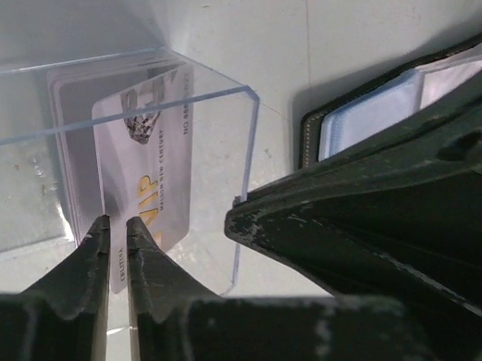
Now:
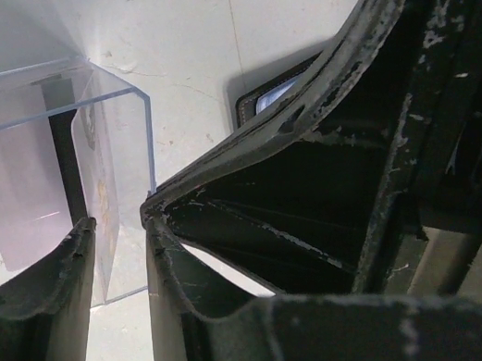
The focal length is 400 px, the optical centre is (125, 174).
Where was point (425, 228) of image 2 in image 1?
out of view
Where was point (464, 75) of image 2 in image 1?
out of view
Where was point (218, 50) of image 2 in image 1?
[289, 63]
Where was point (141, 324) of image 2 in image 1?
hidden
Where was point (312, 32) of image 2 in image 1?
[387, 48]
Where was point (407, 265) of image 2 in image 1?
out of view
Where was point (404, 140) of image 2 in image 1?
out of view
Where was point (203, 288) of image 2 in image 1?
on the gripper
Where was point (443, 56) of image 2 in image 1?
out of view
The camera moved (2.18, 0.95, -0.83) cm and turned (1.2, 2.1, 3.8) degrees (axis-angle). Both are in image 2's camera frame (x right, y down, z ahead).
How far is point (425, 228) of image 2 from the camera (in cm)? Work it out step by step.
Same point in image 1: out of view, so can't triangulate
Estimated depth ≈ 8.4 cm
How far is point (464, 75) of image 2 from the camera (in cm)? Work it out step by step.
Same point in image 1: out of view, so can't triangulate
Estimated depth ≈ 7.1 cm
